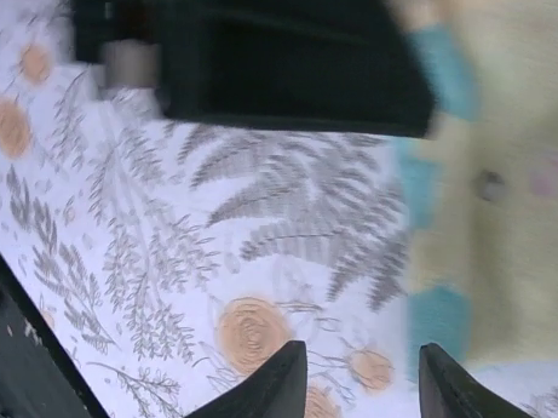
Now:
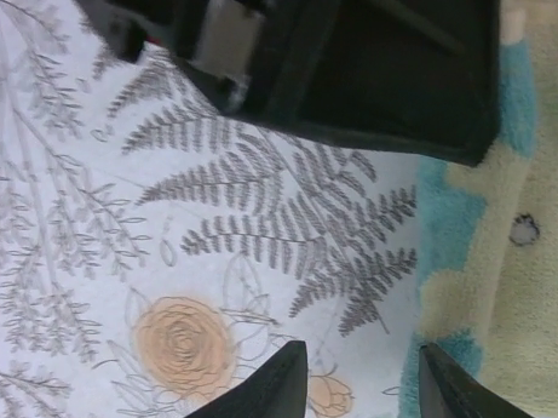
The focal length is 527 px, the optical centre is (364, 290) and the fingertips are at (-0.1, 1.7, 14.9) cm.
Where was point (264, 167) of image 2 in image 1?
[291, 179]
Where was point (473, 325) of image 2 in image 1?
[457, 279]
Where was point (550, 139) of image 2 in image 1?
[491, 101]
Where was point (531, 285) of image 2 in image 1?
[506, 234]
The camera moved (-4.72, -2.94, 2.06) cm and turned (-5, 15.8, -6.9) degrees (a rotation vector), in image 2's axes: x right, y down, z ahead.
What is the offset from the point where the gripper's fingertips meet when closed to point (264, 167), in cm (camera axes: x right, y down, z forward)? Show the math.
In image 1: (291, 179)
Lens distortion: small
Corrected for the turn = (291, 179) rotated by (5, -15.8, 6.9) degrees = (148, 101)
Shift in x = 148 - 264 = -116 px
Pixels from centre = 148 - 364 = -216 px
Depth = (focal length · move right - pixels from centre · move ahead) / shift = (527 · (-4.72) - (-216) · 2.06) / (-116) = (-2487.44 - (-444.96)) / (-116) = -2042.48 / (-116) = 17.6 cm
Right of the camera = (x - centre x) · depth / focal length = (264 - 364) · 17.6 / 527 = -3.3 cm
Down from the camera = (y - centre y) · depth / focal length = (167 - 290) · 17.6 / 527 = -4.1 cm
From the fingertips = (right, down, depth) - fingertips = (-3.3, -4.1, 17.6) - (-0.1, 1.7, 14.9) = (-3.2, -5.8, 2.7) cm
Between the fingers? no
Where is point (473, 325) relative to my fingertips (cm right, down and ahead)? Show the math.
In image 1: (457, 279)
Lens distortion: small
Corrected for the turn = (457, 279) rotated by (5, -15.8, 6.9) degrees = (314, 235)
Shift in x = 314 - 473 = -159 px
Pixels from centre = 314 - 364 = -50 px
Depth = (focal length · move right - pixels from centre · move ahead) / shift = (527 · (-4.72) - (-50) · 2.06) / (-159) = (-2487.44 - (-103)) / (-159) = -2384.44 / (-159) = 15.0 cm
Right of the camera = (x - centre x) · depth / focal length = (473 - 364) · 15.0 / 527 = 3.1 cm
Down from the camera = (y - centre y) · depth / focal length = (325 - 290) · 15.0 / 527 = 1.0 cm
From the fingertips = (right, down, depth) - fingertips = (3.1, 1.0, 15.0) - (-0.1, 1.7, 14.9) = (3.2, -0.7, 0.1) cm
Between the fingers? maybe
